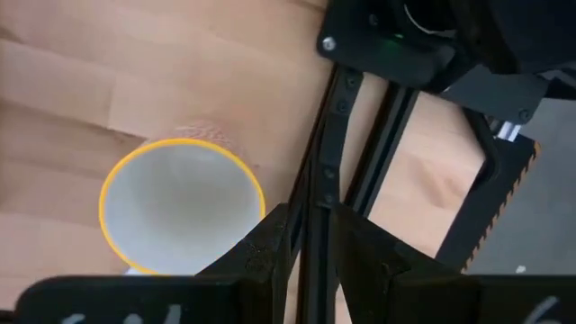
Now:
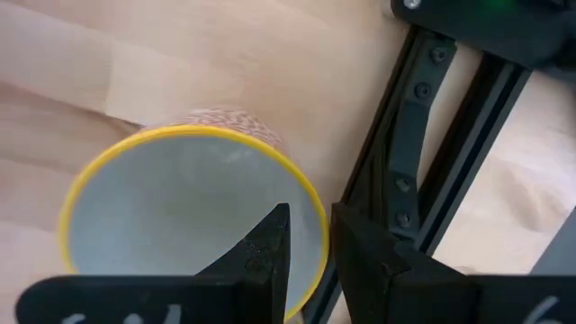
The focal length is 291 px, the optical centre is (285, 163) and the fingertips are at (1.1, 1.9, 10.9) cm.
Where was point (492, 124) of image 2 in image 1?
[397, 128]
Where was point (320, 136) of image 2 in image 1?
[274, 139]
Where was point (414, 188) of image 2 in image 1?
[337, 175]
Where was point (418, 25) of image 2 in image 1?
[336, 61]
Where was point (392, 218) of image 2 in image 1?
[320, 196]
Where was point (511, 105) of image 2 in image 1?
[408, 115]
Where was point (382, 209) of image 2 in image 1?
[313, 191]
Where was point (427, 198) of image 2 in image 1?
[356, 184]
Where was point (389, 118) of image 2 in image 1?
[321, 126]
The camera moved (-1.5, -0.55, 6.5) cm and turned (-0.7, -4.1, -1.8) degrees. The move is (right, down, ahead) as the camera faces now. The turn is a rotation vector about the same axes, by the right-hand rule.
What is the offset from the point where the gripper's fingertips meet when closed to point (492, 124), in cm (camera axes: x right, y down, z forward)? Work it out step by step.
Match in image 1: (397, 128)
Lens distortion: small
Corrected for the turn = (397, 128) rotated by (0.7, 4.1, 1.8) degrees = (423, 127)
Parallax in x = 423 − 492 = -69 px
Pixels from centre = 423 − 285 = 138 px
Depth = (focal length × move right − pixels from centre × move ahead) / parallax = (291 × (-1.5) − 138 × 6.5) / (-69) = (-436.5 − 897) / (-69) = -1333.5 / (-69) = 19.3 cm
Right of the camera ≈ 13.9 cm
Down from the camera ≈ -2.6 cm
Offset = (right, down, depth) − fingertips = (13.9, -2.6, 19.3) − (1.1, 1.9, 10.9) = (12.8, -4.5, 8.4) cm
If I closed now, would that point be between the fingertips? no
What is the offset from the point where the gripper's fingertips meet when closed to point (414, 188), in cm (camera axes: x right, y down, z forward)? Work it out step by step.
Match in image 1: (337, 175)
Lens distortion: small
Corrected for the turn = (337, 175) rotated by (0.7, 4.1, 1.8) degrees = (358, 174)
Parallax in x = 358 − 414 = -56 px
Pixels from centre = 358 − 285 = 73 px
Depth = (focal length × move right − pixels from centre × move ahead) / parallax = (291 × (-1.5) − 73 × 6.5) / (-56) = (-436.5 − 474.5) / (-56) = -911 / (-56) = 16.3 cm
Right of the camera = (x − centre x) × depth / focal length = (414 − 285) × 16.3 / 291 = 7.2 cm
Down from the camera = (y − centre y) × depth / focal length = (188 − 163) × 16.3 / 291 = 1.4 cm
Offset = (right, down, depth) − fingertips = (7.2, 1.4, 16.3) − (1.1, 1.9, 10.9) = (6.1, -0.5, 5.4) cm
If I closed now, would that point be between the fingertips? no
